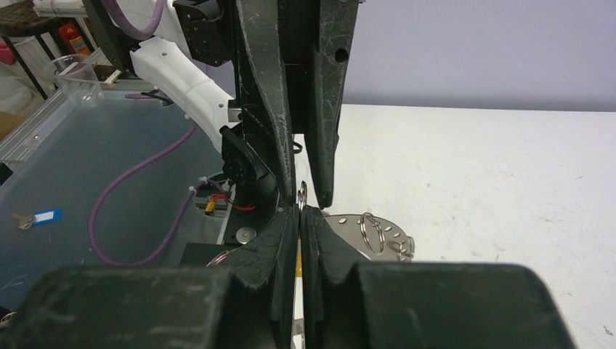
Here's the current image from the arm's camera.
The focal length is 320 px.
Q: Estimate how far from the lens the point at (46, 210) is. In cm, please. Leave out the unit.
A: 51.4
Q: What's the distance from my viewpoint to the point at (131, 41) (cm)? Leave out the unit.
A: 43.6
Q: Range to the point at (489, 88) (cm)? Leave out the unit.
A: 66.9
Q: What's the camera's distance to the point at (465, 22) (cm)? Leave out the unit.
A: 57.1
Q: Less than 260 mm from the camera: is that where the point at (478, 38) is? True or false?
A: False.
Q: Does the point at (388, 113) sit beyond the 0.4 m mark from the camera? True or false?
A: True.
